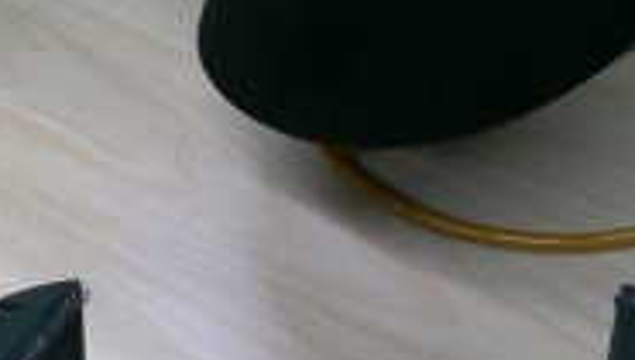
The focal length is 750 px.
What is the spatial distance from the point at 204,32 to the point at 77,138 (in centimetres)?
8.7

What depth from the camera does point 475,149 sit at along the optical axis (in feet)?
0.836

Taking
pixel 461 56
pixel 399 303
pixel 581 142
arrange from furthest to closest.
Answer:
pixel 581 142, pixel 399 303, pixel 461 56

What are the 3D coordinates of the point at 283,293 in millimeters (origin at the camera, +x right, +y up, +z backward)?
(-10, -33, -213)

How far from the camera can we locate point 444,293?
8.27 inches

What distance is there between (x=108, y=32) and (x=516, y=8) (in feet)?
0.721

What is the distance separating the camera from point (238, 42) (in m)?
0.190

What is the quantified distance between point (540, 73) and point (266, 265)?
103 mm

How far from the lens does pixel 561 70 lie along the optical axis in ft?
0.483

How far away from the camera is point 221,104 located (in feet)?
0.921

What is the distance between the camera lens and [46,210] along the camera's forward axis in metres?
0.243

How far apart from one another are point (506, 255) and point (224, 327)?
84 millimetres

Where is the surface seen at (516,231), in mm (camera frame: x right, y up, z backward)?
(58, -15, -221)

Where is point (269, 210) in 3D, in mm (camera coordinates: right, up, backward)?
(-16, -10, -238)

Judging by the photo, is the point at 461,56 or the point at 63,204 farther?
the point at 63,204

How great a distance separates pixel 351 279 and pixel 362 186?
0.122ft

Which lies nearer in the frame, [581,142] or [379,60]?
[379,60]

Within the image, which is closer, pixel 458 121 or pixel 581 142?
pixel 458 121

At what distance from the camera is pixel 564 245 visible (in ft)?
0.716

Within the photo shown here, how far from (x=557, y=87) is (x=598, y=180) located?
0.337 ft

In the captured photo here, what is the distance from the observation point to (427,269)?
0.711 ft

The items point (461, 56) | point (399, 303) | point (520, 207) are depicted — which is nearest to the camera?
point (461, 56)

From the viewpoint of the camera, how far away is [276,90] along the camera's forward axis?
181mm
